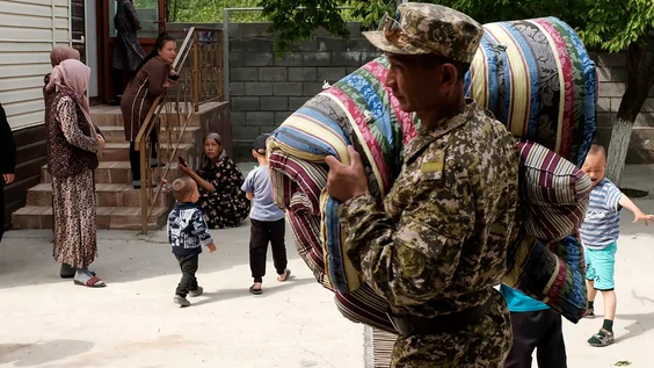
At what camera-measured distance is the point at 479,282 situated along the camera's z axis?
2.71m

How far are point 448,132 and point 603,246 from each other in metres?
3.78

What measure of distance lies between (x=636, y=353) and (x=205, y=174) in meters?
5.46

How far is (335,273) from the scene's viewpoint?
8.99 feet

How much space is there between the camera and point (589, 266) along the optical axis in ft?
20.3

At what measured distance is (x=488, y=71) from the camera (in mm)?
2895

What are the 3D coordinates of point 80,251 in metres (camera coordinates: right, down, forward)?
(-1.94, 0.53, 7.80)

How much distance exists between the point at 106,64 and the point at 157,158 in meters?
3.82

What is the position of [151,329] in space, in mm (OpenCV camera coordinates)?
(-1176, 970, 6661)

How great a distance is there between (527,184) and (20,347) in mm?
4337

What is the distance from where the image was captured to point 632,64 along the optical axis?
1224 cm

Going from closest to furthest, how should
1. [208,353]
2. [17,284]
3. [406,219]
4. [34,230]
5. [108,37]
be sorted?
[406,219] < [208,353] < [17,284] < [34,230] < [108,37]

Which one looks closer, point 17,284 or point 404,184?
point 404,184

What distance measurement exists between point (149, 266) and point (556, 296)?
5.65m

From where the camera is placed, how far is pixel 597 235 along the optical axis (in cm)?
608

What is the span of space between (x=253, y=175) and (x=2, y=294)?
2.12 m

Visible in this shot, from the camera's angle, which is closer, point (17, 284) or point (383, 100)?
point (383, 100)

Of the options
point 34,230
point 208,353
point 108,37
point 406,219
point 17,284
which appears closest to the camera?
point 406,219

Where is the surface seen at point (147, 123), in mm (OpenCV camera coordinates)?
(-1736, -584, 9594)

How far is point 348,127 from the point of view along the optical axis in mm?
2812

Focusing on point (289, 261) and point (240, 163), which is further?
point (240, 163)

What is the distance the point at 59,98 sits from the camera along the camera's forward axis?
24.8 feet

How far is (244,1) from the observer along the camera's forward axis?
1104 inches
